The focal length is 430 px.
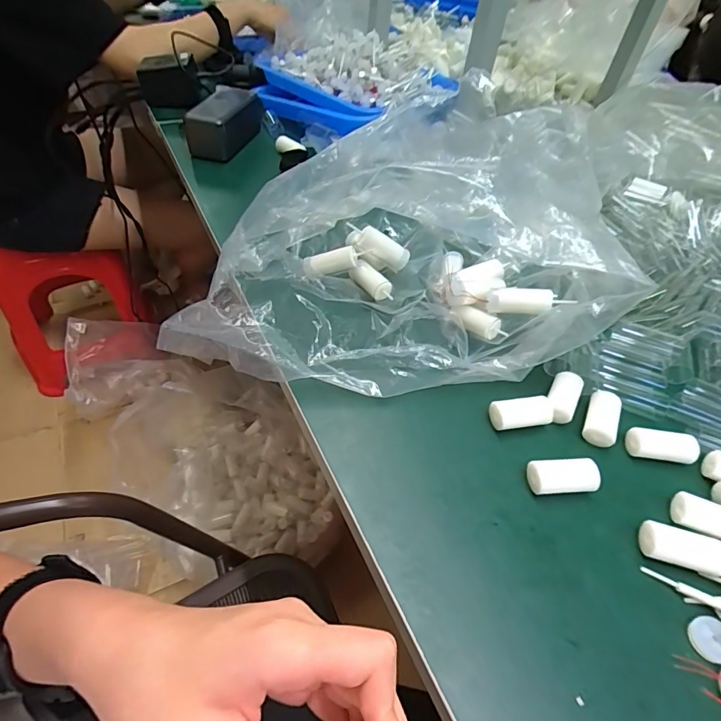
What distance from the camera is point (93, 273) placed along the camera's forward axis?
1.020 m

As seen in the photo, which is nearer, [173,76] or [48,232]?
[173,76]

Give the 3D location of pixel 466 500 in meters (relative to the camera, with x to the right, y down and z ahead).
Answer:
(0.068, 0.089, 0.274)

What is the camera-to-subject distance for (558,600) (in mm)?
237

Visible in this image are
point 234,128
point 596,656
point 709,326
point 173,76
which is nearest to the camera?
point 596,656

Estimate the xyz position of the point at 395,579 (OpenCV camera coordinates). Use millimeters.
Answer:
(19, 121, 236)

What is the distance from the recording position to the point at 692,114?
0.566m

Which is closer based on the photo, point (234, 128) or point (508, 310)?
point (508, 310)

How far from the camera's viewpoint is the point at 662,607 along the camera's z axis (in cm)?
24.0

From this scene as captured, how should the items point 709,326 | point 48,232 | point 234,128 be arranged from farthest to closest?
point 48,232
point 234,128
point 709,326

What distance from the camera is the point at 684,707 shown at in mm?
210

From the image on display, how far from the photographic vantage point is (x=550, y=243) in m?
0.270

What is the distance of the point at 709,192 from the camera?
0.543 meters

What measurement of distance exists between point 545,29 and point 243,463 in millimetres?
1087

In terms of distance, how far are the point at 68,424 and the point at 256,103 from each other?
0.948 meters

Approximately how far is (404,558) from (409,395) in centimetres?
11.9

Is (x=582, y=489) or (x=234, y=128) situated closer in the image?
(x=582, y=489)

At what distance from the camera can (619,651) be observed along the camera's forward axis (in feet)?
0.731

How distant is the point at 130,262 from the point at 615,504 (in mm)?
1064

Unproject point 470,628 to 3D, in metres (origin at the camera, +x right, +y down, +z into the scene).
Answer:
(0.058, 0.141, 0.224)

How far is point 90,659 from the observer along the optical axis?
0.588 feet

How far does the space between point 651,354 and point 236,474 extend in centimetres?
70.7

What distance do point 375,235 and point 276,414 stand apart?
0.437 meters
